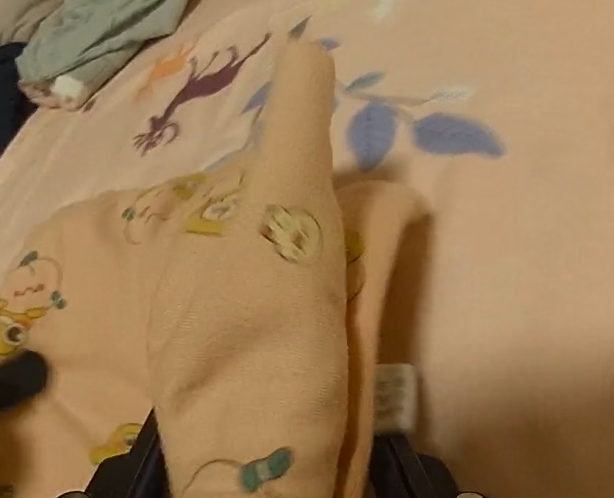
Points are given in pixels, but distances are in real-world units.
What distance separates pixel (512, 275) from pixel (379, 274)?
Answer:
4.3 cm
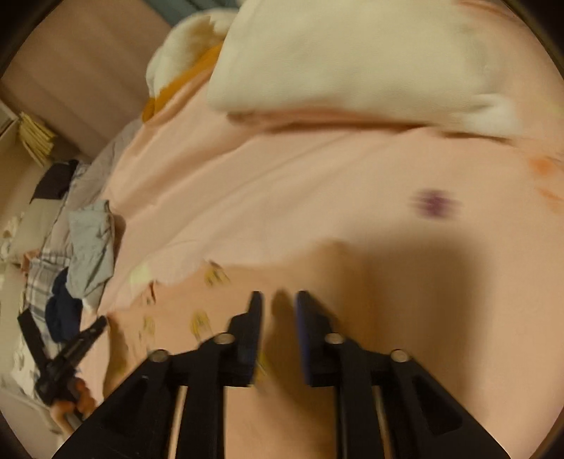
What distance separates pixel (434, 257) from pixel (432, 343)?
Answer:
5.5 cm
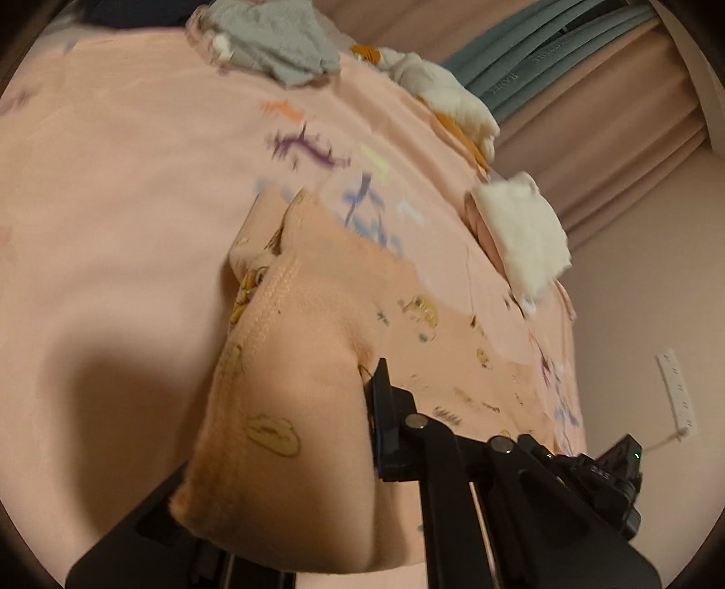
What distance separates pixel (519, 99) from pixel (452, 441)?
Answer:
141.6 cm
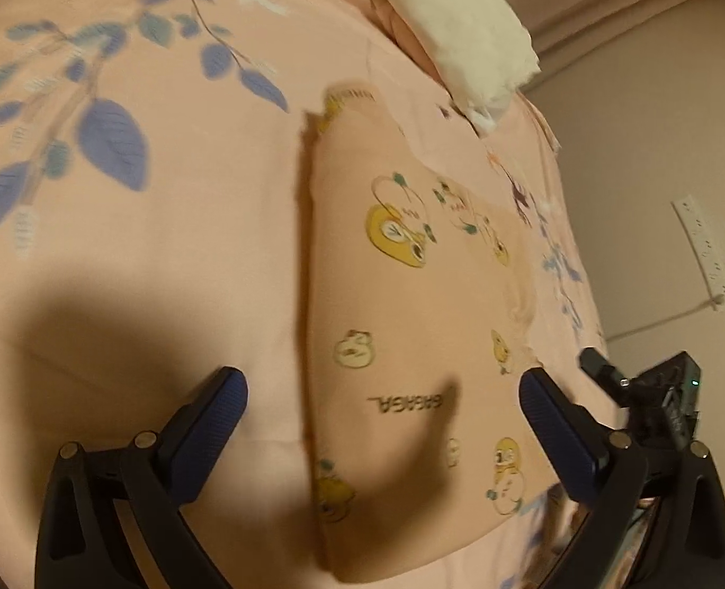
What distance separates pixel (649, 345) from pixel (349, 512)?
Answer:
113.2 cm
